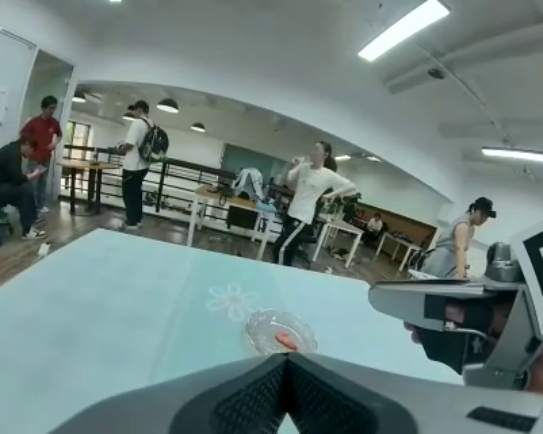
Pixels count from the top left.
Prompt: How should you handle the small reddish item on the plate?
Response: Grip it gently to avoid squashing it.

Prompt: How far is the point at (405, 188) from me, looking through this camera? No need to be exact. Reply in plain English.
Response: I'd estimate 4.5 m.

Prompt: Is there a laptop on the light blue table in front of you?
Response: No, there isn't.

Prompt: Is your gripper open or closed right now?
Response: It looks closed.

